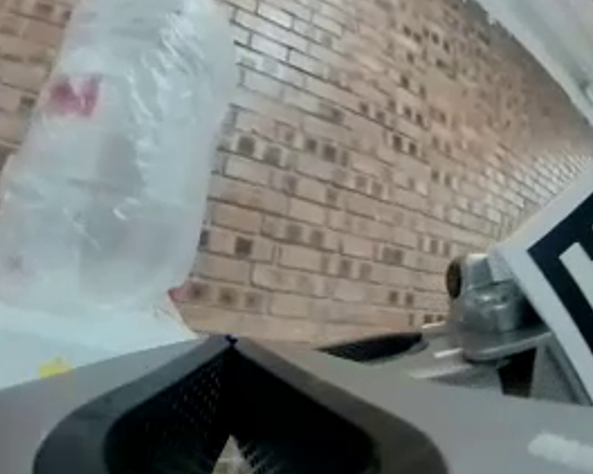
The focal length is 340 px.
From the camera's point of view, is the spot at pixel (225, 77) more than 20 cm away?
yes

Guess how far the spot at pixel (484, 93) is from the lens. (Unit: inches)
54.1 in

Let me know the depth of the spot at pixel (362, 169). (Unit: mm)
967 mm

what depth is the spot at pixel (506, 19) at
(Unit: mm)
1648 mm

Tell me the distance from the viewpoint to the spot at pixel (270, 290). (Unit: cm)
80.9 cm

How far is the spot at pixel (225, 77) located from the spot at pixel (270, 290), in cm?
52.1 cm

